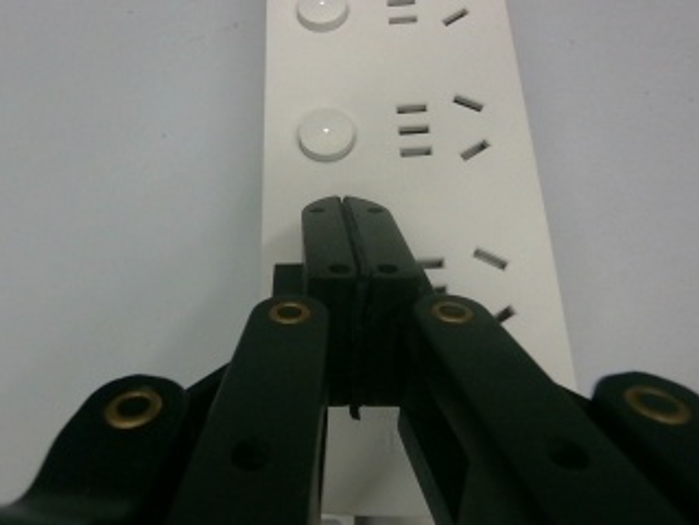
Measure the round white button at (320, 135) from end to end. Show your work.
Physical size ≈ 1.5 cm
Endpoints: (298, 135), (354, 135)
Size in the image = 354 - 298 = 56 px
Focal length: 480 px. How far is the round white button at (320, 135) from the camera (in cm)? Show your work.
Depth = focal length × physical size / size in the image = 480 × 1.5 / 56 = 12.9 cm
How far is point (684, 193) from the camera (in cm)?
14.3
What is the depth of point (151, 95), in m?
0.179
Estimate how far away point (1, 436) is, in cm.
14.2
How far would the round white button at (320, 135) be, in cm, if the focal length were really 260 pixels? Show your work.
Depth = focal length × physical size / size in the image = 260 × 1.5 / 56 = 7.0 cm
